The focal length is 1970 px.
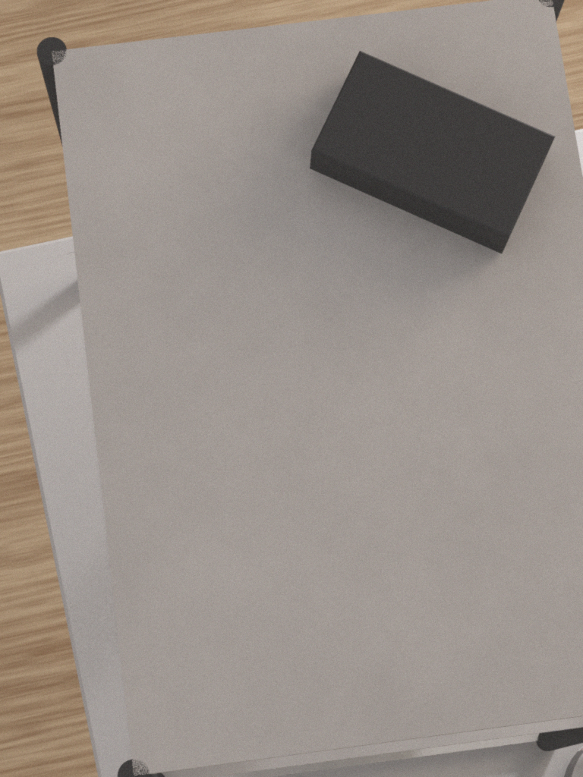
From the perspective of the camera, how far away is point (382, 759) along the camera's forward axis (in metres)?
1.037

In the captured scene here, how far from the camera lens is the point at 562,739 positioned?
0.964 m

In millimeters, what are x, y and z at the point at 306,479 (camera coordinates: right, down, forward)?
(6, 35, 752)

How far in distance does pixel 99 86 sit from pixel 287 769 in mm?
414

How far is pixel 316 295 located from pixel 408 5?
4.715ft

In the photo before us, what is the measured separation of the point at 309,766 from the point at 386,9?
127.3cm

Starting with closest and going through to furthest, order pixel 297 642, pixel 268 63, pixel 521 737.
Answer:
pixel 297 642
pixel 268 63
pixel 521 737

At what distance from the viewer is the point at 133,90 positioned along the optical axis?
78.4cm

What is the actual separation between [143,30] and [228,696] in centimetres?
149.6

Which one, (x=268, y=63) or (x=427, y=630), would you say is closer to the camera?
(x=427, y=630)

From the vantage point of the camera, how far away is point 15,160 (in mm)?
2100

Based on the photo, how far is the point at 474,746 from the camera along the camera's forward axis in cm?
103.9

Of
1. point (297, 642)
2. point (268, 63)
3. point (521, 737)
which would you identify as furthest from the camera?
point (521, 737)

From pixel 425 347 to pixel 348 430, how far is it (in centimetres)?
4.5

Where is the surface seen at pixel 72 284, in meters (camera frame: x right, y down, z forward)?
(-0.122, -0.058, 1.097)

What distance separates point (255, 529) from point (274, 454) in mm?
30

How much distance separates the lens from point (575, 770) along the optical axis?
3.303 feet

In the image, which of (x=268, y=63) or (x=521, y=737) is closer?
(x=268, y=63)

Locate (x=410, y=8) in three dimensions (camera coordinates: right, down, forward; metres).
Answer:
(0.130, -0.415, 2.147)

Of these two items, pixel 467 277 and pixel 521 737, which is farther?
pixel 521 737

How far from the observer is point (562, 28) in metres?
2.146

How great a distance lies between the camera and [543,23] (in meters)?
0.794

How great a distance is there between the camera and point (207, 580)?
0.742m
